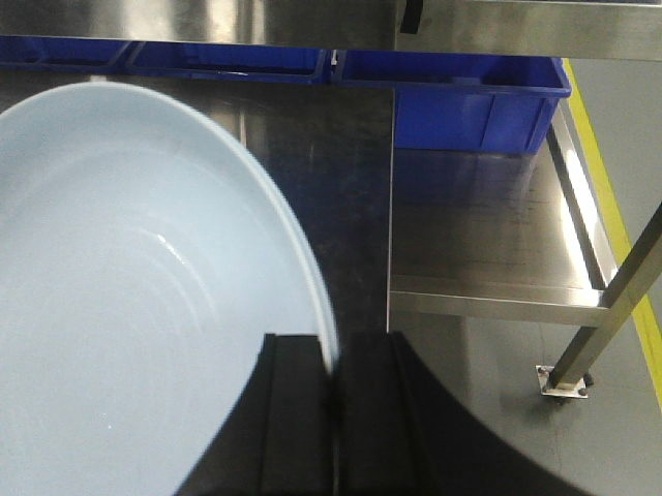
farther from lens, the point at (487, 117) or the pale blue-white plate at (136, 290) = The point at (487, 117)
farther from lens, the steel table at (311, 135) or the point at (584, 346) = The point at (584, 346)
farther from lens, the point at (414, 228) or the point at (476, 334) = The point at (476, 334)
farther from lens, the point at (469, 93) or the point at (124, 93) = The point at (469, 93)
